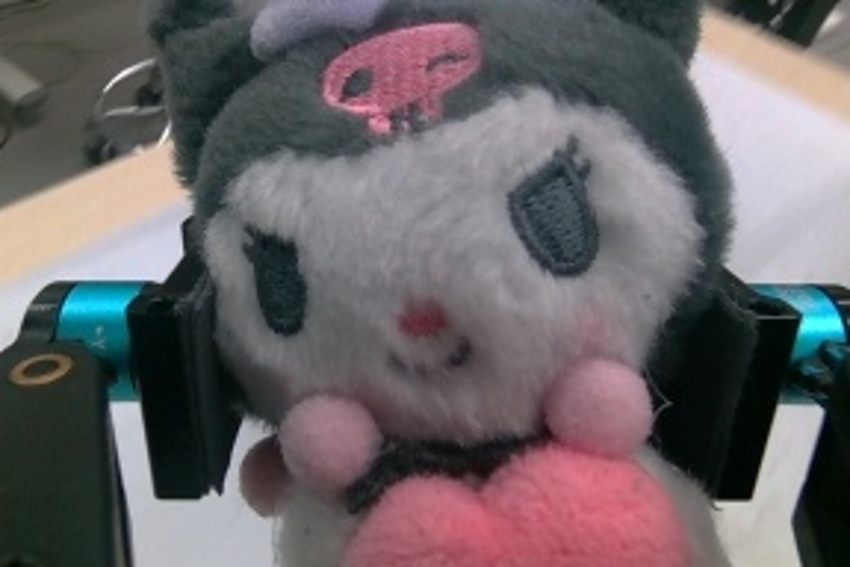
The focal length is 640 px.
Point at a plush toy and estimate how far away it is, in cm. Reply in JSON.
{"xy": [450, 160], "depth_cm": 7.2}
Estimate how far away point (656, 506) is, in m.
0.065
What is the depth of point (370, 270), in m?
0.072
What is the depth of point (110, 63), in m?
1.555
